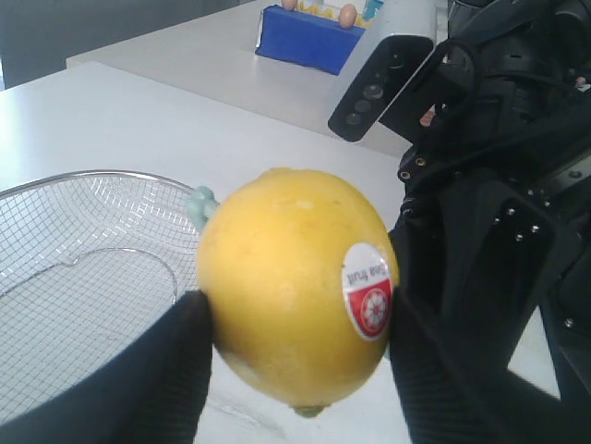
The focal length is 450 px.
Please give distance of the blue box at x=308, y=38 from the lemon at x=291, y=287. Give it in centimetres. -> 104.1 cm
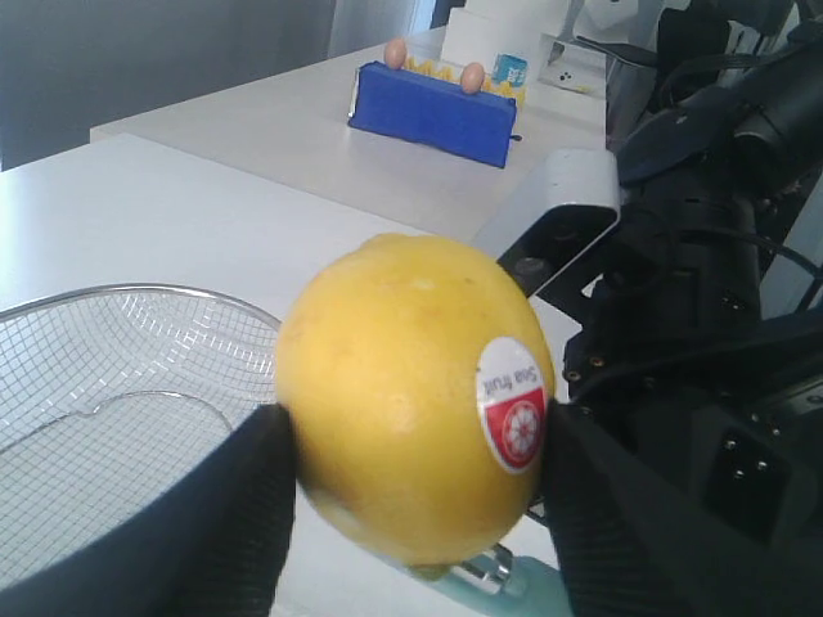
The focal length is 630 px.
Please give distance of the lemon at x=399, y=386 from the blue box at x=431, y=109. Give it in centimetres. -> 104.1 cm
